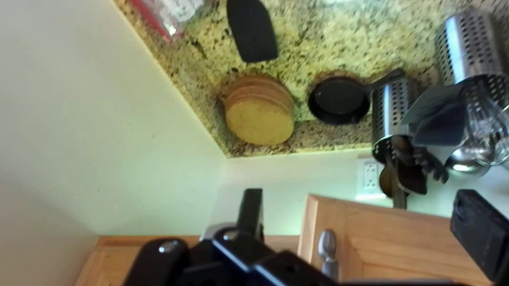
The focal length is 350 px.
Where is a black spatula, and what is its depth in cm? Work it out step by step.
Location: (258, 40)
Edges: (232, 34), (271, 23)
Apparent size = sqrt((271 - 232)^2 + (34 - 23)^2) = 41 px
Actual size: about 9.1 cm
Depth = focal length * actual size / apparent size = 350 * 9.1 / 41 = 77.7 cm
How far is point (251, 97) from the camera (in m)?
0.842
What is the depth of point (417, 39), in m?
0.753
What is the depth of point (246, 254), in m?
0.105
